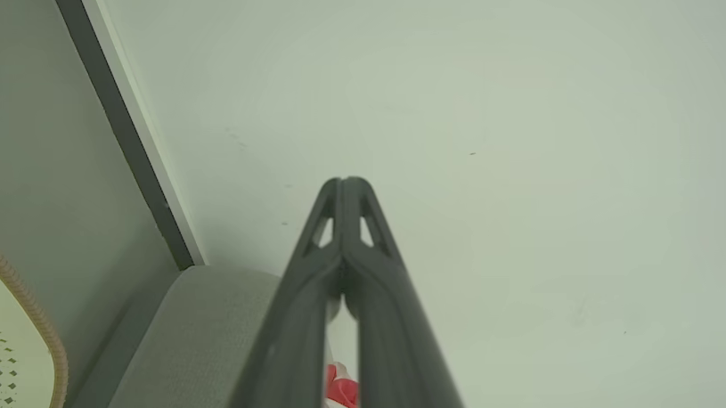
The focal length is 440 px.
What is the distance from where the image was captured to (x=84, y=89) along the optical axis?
658 mm

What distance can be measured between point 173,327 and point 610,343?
0.824 m

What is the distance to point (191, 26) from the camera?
0.579 metres

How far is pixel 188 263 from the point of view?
0.873 meters

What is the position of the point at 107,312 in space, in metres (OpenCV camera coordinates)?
(-0.432, 0.184, 0.716)

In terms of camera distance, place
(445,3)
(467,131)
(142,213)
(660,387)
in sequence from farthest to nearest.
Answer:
(660,387), (142,213), (467,131), (445,3)

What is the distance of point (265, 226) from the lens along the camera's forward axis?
31.60 inches

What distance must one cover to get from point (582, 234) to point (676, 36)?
1.129ft

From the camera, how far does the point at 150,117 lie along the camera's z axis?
67.0 cm

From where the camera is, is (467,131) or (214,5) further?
(467,131)

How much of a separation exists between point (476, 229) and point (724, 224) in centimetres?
40.5

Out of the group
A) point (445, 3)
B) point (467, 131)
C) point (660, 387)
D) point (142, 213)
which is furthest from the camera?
point (660, 387)

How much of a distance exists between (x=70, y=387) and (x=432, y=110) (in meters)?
0.678

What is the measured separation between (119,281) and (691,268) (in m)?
1.016

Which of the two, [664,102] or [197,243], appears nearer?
[664,102]

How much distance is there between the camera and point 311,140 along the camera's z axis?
689 mm

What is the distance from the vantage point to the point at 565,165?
699mm

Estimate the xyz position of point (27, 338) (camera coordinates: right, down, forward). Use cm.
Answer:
(-32.5, 13.2, 40.1)

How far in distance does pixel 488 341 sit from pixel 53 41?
3.125 feet

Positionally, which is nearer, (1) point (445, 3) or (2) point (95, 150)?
(1) point (445, 3)

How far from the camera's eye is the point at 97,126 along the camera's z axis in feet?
2.273

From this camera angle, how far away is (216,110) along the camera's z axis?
660 millimetres

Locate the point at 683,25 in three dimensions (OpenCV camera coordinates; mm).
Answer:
(425, -237, 565)
